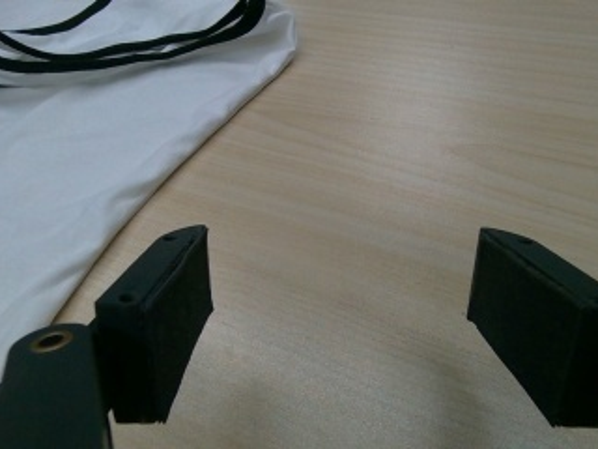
the point at 460,193 further from lens than the point at 208,384
Answer yes or no. Yes.
which of the point at 156,206 and the point at 357,337 does the camera see from farther away That would be the point at 156,206.
Estimate the distance between the camera and the point at 460,365. Give it in cm. 11.6cm.
Say which is more distant from the camera: the point at 142,159 or the point at 441,202. I'd go with the point at 142,159.
Calculate the distance from the point at 460,365 to the point at 357,337. Give it in cm. My estimate is 3.0cm.
how far between the point at 441,202 and the point at 460,193
Give it in cm. Best guess: 0.9cm.
Measure the point at 208,384 to the point at 156,206, straight line. Give it in cm. I'd say 7.9cm.
